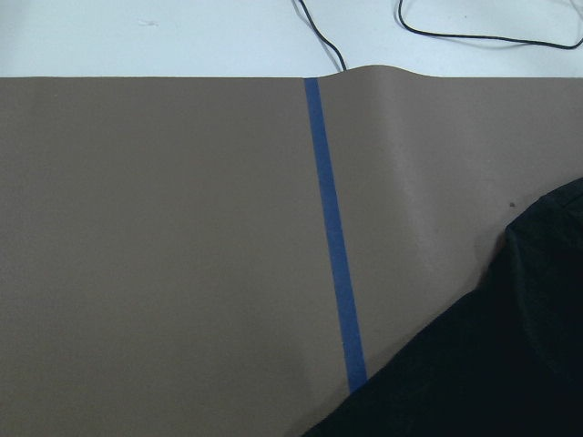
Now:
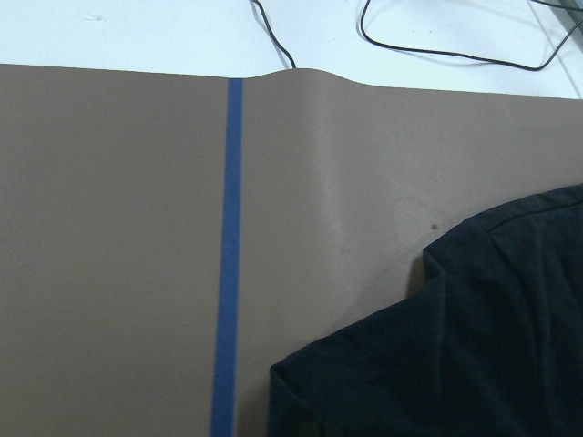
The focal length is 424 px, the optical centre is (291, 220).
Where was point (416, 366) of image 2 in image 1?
[515, 329]
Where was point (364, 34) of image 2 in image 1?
[403, 22]
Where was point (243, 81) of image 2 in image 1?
[317, 80]
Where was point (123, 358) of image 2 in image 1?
[260, 334]
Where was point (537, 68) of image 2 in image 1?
[573, 46]
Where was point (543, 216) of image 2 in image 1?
out of view
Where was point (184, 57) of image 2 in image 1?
[237, 57]
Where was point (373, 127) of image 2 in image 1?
[443, 116]
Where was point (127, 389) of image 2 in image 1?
[269, 360]
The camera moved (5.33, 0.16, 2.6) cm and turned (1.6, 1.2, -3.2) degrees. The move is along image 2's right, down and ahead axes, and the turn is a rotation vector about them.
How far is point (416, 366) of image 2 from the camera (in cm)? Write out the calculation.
In image 1: (515, 329)
Lens distortion: small
Corrected for the turn = (515, 329) rotated by (-1.6, -1.2, 3.2) degrees = (499, 353)
Shift in x = 499 − 416 = 83 px
Pixels from centre = 499 − 291 = 208 px
Depth = (focal length × move right − pixels from centre × move ahead) / shift = (424 × 5.33 − 208 × 2.6) / 83 = (2259.92 − 540.8) / 83 = 1719.12 / 83 = 20.7 cm
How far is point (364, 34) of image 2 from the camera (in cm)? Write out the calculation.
In image 1: (403, 22)
Lens distortion: small
Corrected for the turn = (403, 22) rotated by (-1.6, -1.2, 3.2) degrees = (403, 43)
Shift in x = 403 − 364 = 39 px
Pixels from centre = 403 − 291 = 112 px
Depth = (focal length × move right − pixels from centre × move ahead) / shift = (424 × 5.33 − 112 × 2.6) / 39 = (2259.92 − 291.2) / 39 = 1968.72 / 39 = 50.5 cm
